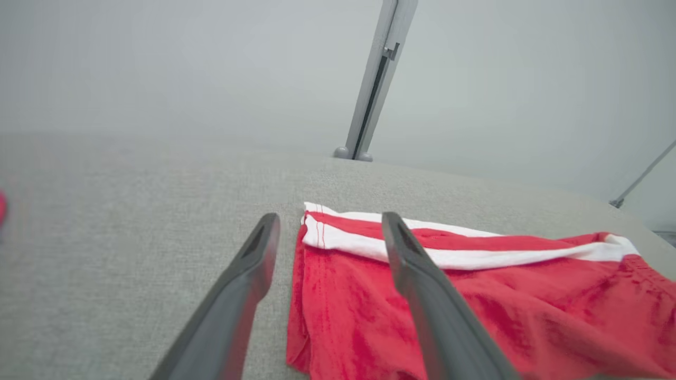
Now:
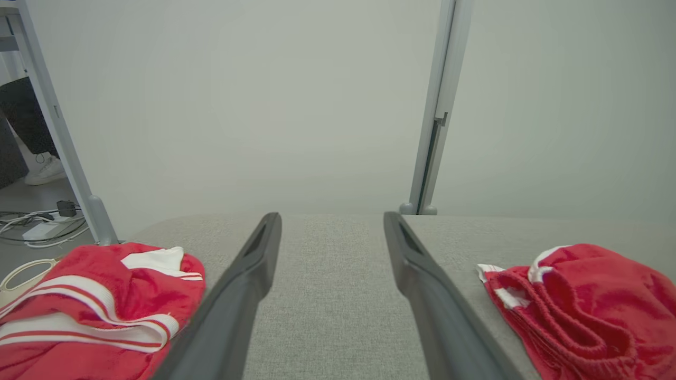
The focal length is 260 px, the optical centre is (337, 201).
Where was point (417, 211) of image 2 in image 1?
[353, 156]
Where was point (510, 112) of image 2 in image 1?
[465, 57]
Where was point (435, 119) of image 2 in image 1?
[384, 51]
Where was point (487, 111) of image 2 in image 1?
[441, 50]
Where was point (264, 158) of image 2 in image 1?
[165, 67]
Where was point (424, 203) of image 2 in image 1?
[361, 150]
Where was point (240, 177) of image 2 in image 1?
[132, 90]
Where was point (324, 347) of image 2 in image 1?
[167, 336]
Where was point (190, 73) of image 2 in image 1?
out of view
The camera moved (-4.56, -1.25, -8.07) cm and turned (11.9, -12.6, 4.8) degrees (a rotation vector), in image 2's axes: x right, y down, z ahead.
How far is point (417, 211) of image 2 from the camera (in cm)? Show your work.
In image 1: (353, 156)
Lens distortion: small
Corrected for the turn = (353, 156) rotated by (-11.9, 12.6, -4.8) degrees = (410, 206)
Disparity in x = 410 - 417 = -7 px, too small to triangulate
Estimated depth ≈ 81.2 cm
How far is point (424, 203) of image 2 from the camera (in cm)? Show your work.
In image 1: (361, 150)
Lens distortion: small
Corrected for the turn = (361, 150) rotated by (-11.9, 12.6, -4.8) degrees = (418, 199)
Disparity in x = 418 - 424 = -6 px, too small to triangulate
Estimated depth ≈ 78.4 cm
